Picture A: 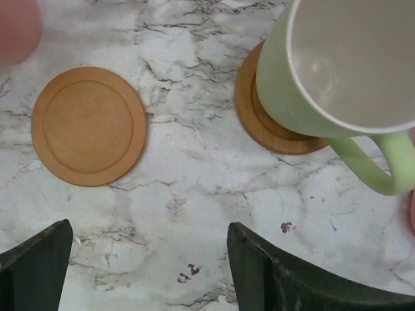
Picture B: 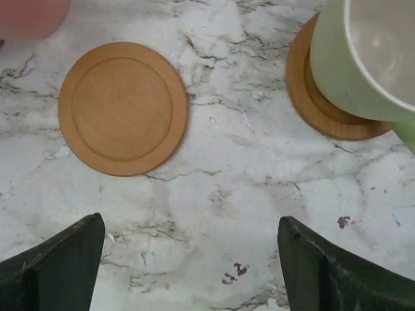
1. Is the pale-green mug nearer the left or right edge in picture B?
Right.
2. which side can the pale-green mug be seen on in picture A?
Right.
